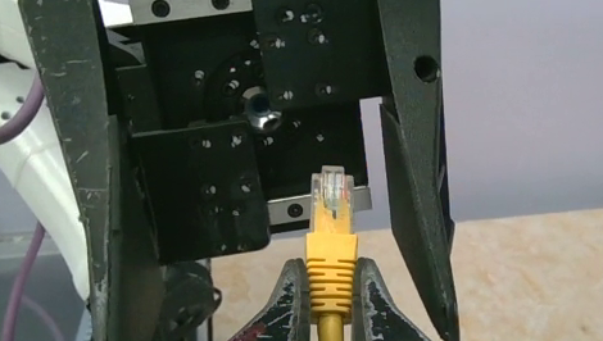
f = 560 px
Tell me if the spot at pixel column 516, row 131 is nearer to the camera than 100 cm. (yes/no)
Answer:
Yes
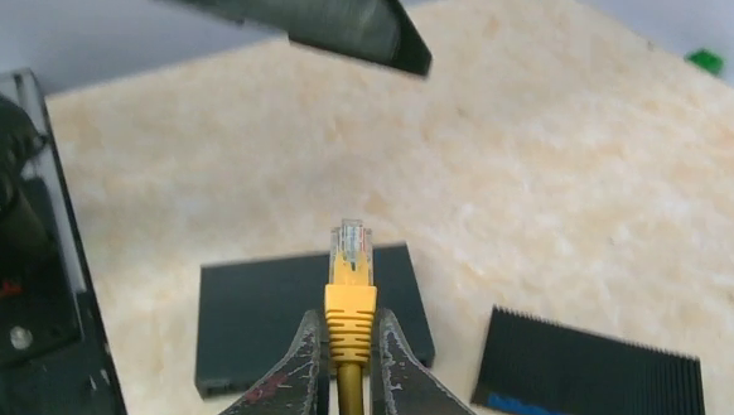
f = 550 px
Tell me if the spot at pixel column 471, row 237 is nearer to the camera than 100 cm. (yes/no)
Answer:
Yes
